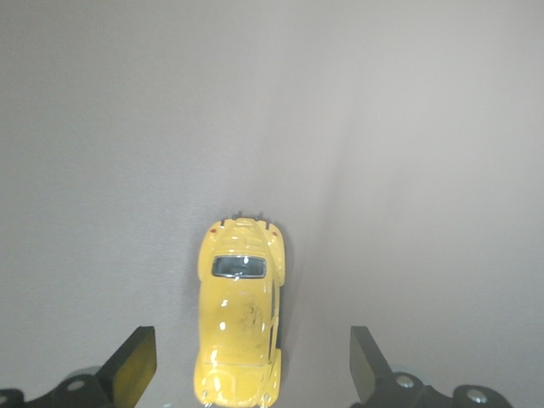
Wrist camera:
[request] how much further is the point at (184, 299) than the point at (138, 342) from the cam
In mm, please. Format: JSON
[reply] {"result_mm": 58}
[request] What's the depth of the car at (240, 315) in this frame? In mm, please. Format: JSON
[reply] {"result_mm": 163}
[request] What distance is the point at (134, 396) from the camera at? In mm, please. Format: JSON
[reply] {"result_mm": 128}
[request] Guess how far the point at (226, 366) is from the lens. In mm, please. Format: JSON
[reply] {"result_mm": 165}
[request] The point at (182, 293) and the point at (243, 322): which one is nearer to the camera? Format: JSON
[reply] {"result": "point at (243, 322)"}
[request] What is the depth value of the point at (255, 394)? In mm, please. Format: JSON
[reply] {"result_mm": 166}
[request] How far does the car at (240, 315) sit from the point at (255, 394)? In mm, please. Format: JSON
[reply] {"result_mm": 42}
